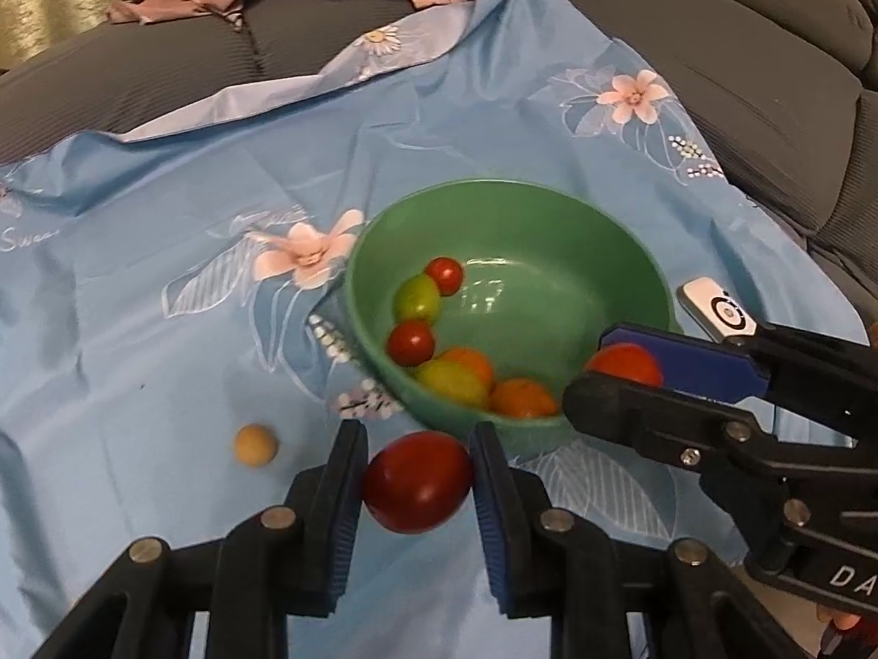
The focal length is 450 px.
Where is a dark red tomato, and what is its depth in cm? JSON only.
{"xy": [415, 485], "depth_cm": 9.9}
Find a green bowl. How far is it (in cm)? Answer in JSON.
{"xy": [553, 271], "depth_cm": 34.8}
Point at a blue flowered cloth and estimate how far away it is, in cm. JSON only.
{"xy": [84, 314], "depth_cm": 30.4}
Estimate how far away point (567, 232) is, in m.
0.327
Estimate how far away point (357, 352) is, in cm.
27.8
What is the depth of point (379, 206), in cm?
41.5
